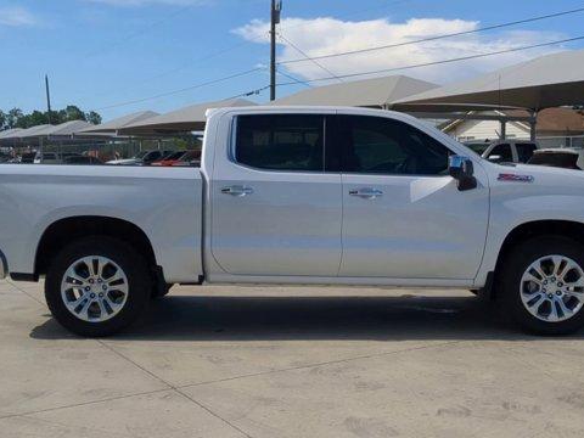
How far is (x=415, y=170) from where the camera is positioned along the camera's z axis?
6.64 metres

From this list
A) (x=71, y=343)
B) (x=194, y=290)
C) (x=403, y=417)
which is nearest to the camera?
(x=403, y=417)

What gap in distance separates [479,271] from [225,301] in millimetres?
2991

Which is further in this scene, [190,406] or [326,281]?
[326,281]

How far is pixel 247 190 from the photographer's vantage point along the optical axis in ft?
21.2

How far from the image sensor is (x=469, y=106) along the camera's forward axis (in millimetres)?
25738

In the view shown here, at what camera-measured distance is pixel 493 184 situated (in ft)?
21.5

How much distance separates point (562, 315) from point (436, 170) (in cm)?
168

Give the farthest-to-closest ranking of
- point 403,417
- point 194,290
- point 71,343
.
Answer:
point 194,290 > point 71,343 > point 403,417

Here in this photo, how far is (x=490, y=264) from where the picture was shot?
21.6 feet

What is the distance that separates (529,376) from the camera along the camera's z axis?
5595mm

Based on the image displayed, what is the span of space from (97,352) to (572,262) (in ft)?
13.4

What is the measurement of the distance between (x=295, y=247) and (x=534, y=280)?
2115mm

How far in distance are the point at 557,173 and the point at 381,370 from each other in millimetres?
2433

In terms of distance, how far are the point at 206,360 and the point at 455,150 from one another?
2788 mm

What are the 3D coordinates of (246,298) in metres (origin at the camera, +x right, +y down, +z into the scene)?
(-0.51, 0.89, 8.54)

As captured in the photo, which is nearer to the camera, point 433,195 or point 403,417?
point 403,417

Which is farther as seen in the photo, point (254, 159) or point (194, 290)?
point (194, 290)

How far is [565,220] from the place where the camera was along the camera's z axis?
660 centimetres

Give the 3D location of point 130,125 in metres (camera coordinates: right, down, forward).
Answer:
(-9.20, -5.31, 43.50)

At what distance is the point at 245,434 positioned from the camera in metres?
4.50

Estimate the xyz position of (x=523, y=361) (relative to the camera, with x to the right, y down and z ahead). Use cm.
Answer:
(181, 112, 598)

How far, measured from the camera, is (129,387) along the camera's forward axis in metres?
5.32
